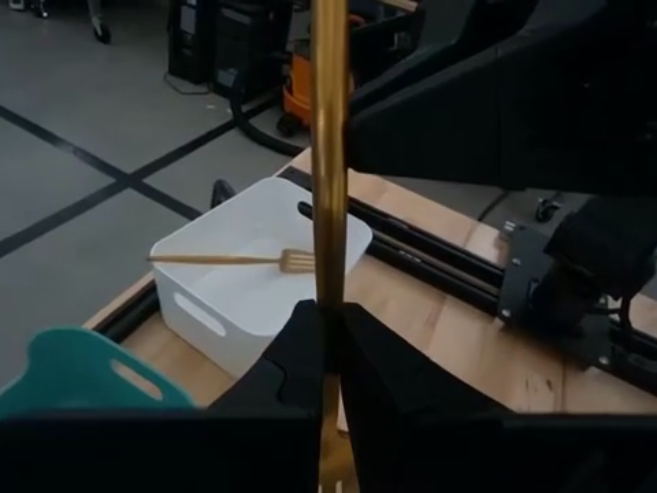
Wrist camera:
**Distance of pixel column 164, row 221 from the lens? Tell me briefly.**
Pixel column 164, row 221 has a depth from the camera of 1.78 m.

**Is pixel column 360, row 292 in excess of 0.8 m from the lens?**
Nope

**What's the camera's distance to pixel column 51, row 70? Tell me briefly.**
Pixel column 51, row 70 appears at a camera distance of 2.55 m.

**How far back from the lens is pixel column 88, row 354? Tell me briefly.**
Pixel column 88, row 354 has a depth from the camera of 0.30 m.

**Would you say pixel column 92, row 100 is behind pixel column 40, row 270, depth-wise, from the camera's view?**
Yep

